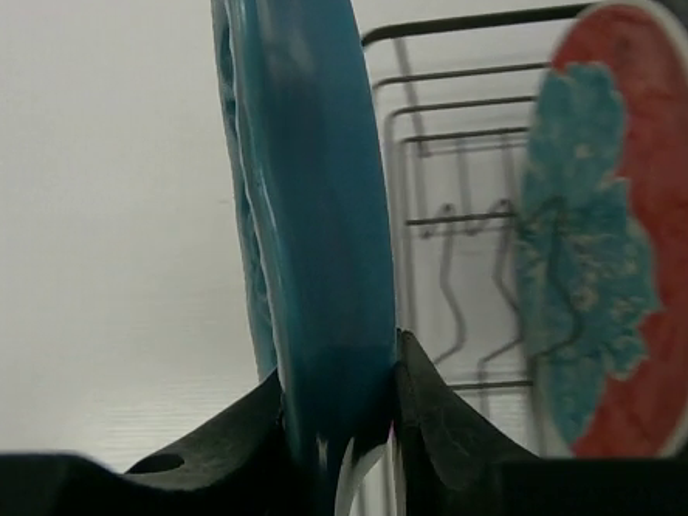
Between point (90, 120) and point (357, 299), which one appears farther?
point (90, 120)

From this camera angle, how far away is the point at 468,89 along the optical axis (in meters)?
0.449

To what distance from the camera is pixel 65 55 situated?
1.701 feet

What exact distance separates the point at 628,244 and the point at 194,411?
0.286 m

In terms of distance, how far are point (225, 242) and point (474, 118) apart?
200 millimetres

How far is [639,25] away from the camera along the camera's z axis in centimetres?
22.7

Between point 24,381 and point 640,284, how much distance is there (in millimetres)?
397

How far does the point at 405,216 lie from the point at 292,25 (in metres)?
0.335

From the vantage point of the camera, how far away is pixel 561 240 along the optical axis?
12.70 inches

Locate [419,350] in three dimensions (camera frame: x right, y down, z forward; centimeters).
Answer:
(1.6, 1.9, 12.7)

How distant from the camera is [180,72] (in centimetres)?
49.5

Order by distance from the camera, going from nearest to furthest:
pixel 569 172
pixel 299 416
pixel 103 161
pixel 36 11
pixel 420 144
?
pixel 299 416 < pixel 569 172 < pixel 420 144 < pixel 103 161 < pixel 36 11

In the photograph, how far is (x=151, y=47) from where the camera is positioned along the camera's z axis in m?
0.507

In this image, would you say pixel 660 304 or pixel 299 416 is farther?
pixel 660 304

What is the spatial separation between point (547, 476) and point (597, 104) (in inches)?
10.89

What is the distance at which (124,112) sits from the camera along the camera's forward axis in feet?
1.607

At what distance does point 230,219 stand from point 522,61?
9.65 inches

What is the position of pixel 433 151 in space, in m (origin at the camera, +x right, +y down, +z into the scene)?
(0.064, -0.076, 0.437)

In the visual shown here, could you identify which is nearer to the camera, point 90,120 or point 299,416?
point 299,416

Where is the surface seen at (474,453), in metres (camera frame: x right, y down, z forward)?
(0.017, 0.025, 0.077)

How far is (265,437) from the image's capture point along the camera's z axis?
3.36 inches

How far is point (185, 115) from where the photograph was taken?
480 millimetres

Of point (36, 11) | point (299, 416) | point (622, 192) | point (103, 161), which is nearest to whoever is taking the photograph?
point (299, 416)
